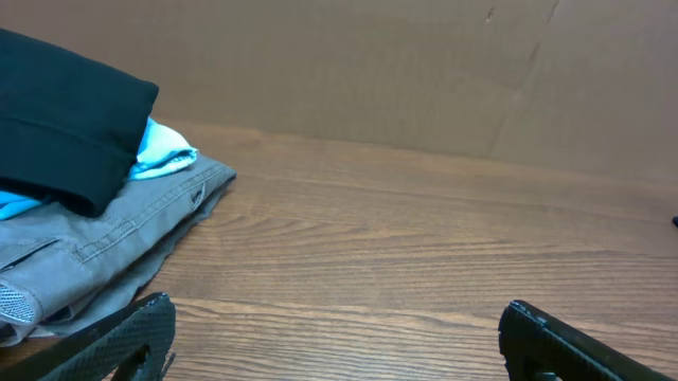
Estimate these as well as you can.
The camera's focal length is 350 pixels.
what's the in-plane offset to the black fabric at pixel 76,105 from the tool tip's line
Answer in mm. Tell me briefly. 219 mm to the left and 12 mm up.
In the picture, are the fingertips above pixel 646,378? Yes.
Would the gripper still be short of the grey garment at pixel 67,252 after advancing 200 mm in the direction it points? no
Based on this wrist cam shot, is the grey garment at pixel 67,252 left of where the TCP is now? yes
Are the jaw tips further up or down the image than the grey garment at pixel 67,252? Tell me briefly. The jaw tips are further down in the image.
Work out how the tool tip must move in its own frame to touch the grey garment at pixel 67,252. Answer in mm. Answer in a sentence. You'd move 171 mm to the left, 56 mm down and 104 mm forward.
